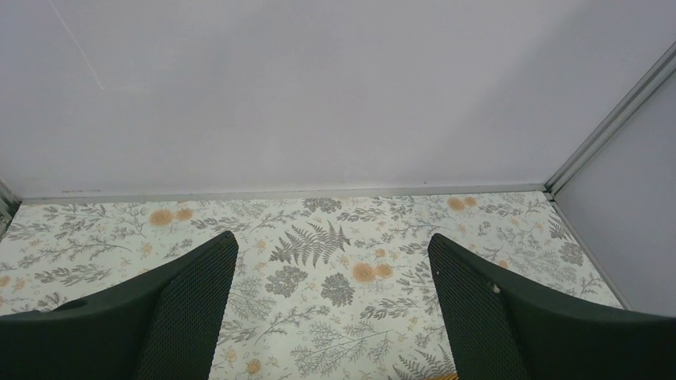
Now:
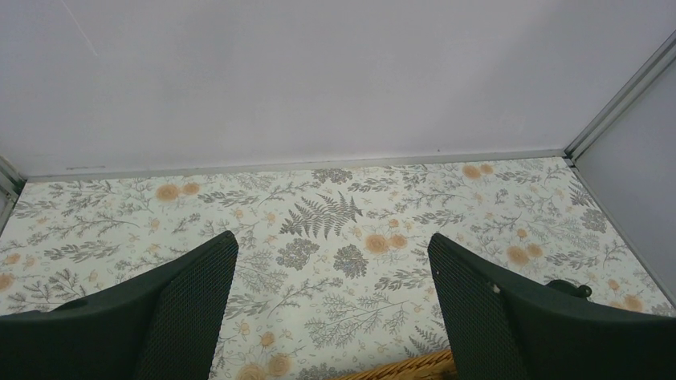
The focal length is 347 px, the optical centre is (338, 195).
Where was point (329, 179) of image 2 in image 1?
[319, 208]
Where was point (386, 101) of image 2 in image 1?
[375, 136]
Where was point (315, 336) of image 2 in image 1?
[301, 364]
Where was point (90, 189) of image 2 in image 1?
[84, 213]
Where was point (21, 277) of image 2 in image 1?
[9, 300]
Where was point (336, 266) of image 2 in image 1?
[324, 294]
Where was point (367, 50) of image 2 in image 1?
[358, 90]
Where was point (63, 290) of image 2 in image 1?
hidden
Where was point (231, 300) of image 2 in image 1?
[222, 324]
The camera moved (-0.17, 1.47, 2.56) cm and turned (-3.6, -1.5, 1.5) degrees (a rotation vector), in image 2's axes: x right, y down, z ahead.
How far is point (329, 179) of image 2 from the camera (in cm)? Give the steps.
Match in image 1: (319, 208)
Lens distortion: small
Without the rotation = (319, 208) rotated by (3.6, 1.5, -1.5) degrees = (328, 187)
Disparity in y = 187 − 179 = 8 px, too small to triangulate
Estimated depth ≈ 68.9 cm
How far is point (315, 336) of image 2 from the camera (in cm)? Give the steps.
Match in image 1: (301, 364)
Lens distortion: small
Without the rotation = (301, 364) rotated by (3.6, 1.5, -1.5) degrees = (315, 338)
Disparity in y = 338 − 336 = 2 px, too small to triangulate
Estimated depth ≈ 50.4 cm
